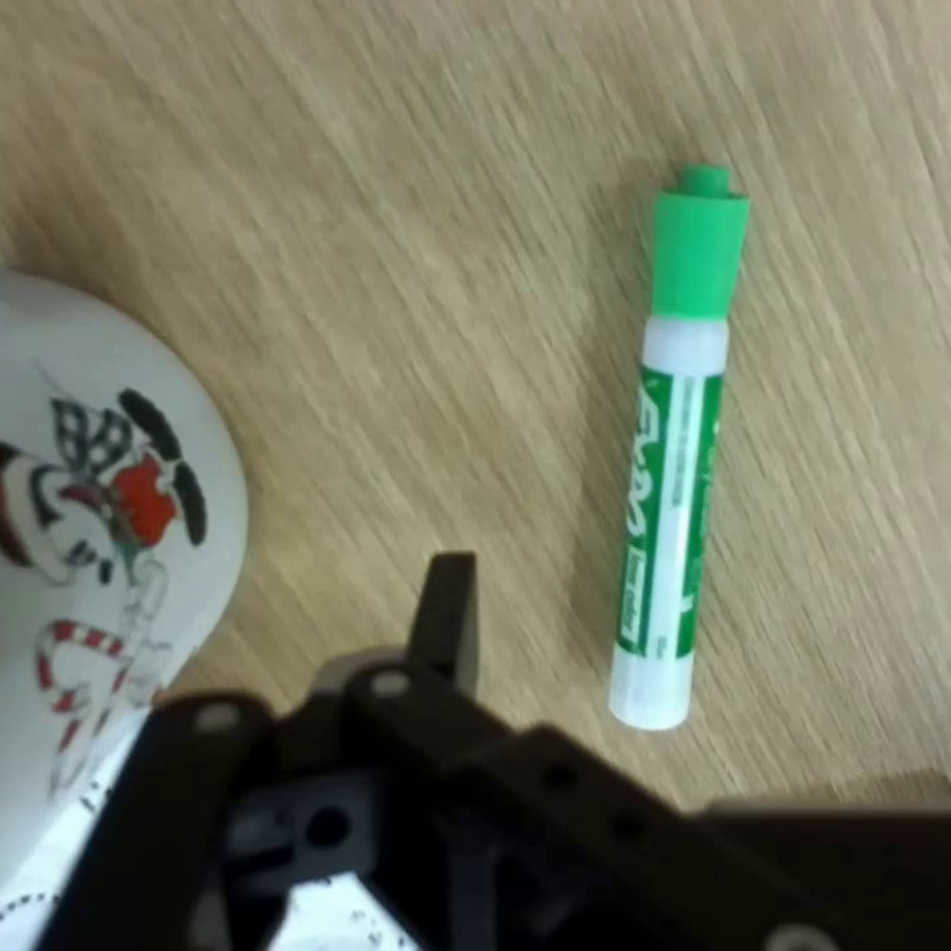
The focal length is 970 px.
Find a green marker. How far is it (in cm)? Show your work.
Location: (670, 488)
Opposite edges: (639, 728), (706, 165)
Apparent span = sqrt((706 - 639)**2 + (728 - 165)**2) = 567 px
Real span ~ 11.4 cm
Depth = focal length * real span / apparent span = 970 * 11.4 / 567 = 19.5 cm
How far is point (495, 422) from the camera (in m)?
0.199
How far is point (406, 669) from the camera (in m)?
0.118
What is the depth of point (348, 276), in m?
0.189
